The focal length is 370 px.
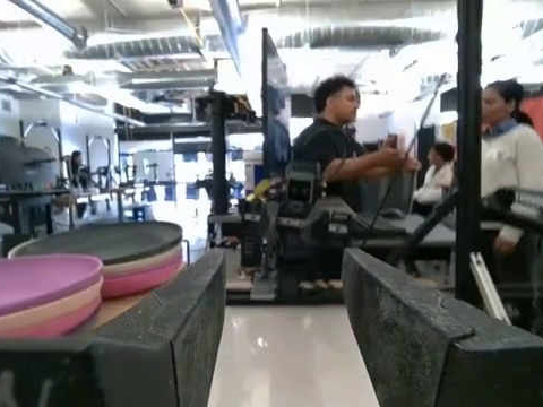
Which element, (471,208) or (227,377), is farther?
(471,208)

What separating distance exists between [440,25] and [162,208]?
379.1 cm

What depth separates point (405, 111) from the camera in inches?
195.84

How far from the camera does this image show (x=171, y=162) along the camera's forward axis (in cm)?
475.5

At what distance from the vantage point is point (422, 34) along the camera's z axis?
392.9 centimetres

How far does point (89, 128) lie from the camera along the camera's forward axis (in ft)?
15.39

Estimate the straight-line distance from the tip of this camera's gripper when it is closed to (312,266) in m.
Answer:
0.71

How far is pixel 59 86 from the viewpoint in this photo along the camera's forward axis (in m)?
4.69

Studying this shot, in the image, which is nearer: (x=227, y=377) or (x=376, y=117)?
(x=227, y=377)

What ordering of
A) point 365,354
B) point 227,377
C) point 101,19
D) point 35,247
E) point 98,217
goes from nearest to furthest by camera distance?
point 365,354 < point 35,247 < point 227,377 < point 101,19 < point 98,217

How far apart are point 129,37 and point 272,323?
3944 mm

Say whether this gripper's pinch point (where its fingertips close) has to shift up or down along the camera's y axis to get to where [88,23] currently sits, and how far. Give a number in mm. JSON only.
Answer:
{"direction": "up", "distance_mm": 1850}

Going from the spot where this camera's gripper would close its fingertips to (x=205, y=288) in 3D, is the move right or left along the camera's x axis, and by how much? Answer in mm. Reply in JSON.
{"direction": "left", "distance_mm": 19}

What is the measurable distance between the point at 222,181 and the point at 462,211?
69.8 cm

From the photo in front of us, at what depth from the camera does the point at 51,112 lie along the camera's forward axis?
4.75 m

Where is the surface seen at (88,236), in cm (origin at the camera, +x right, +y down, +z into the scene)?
(-24.4, 4.5, 47.4)

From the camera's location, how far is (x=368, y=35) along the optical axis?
390.4 cm

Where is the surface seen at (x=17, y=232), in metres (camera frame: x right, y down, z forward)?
(-2.526, 0.287, 3.485)

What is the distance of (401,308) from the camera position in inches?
2.88

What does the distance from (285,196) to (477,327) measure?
0.59m

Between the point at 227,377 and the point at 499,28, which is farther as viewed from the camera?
the point at 499,28

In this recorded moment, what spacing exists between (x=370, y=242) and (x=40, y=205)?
371.2 centimetres

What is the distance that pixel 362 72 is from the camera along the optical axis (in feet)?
16.18

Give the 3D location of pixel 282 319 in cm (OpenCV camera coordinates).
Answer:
(1.9, 21.9, 69.2)

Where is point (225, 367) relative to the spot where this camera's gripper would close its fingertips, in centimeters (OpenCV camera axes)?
(-7.1, 21.8, 41.3)

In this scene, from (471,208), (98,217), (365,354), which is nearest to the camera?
(365,354)

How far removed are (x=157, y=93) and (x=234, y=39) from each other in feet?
5.85
